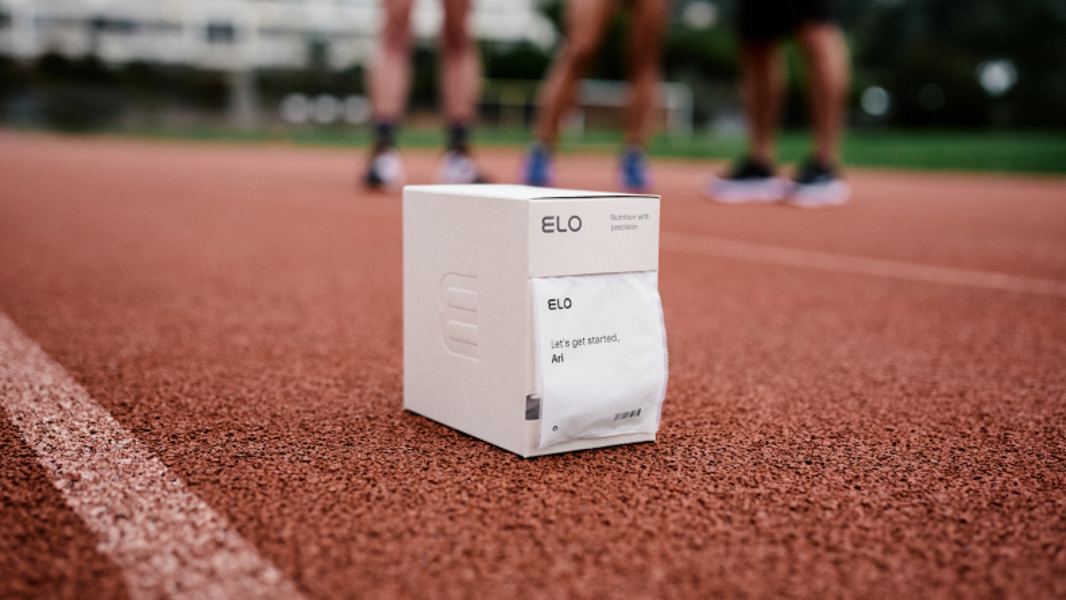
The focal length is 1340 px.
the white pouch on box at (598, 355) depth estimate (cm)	99.5
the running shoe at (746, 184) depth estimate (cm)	331.4
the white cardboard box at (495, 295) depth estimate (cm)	99.1
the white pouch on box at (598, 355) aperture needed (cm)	9.6
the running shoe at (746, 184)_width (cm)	10.7
